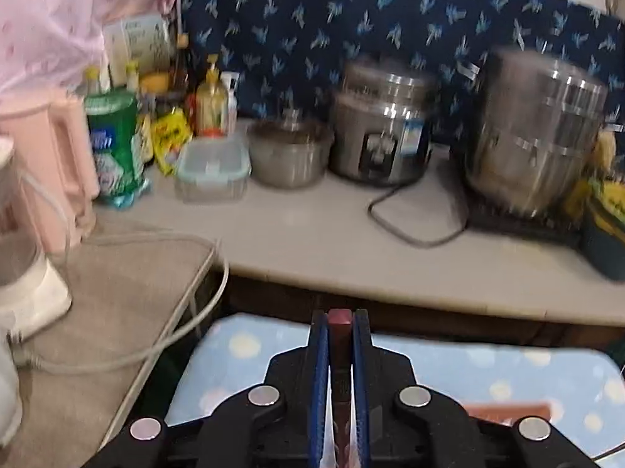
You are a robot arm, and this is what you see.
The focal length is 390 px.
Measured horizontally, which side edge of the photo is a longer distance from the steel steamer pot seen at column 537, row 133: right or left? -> Left
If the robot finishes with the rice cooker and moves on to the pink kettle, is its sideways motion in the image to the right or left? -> Left
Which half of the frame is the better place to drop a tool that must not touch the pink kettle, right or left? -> Right
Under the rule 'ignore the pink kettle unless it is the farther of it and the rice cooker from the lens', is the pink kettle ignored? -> Yes
